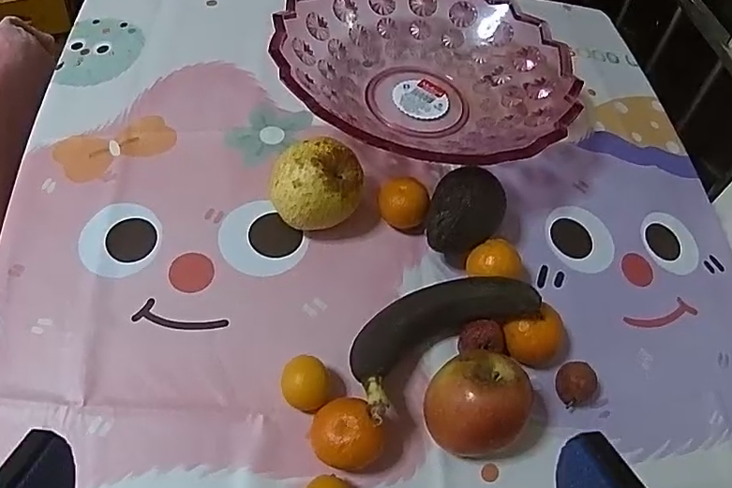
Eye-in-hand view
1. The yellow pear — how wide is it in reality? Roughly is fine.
Close to 7 centimeters.
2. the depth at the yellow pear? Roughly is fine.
40 centimeters or so.
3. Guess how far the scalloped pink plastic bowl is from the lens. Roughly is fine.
The depth is 53 centimeters.
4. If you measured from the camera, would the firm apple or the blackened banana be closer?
The firm apple is nearer the lens.
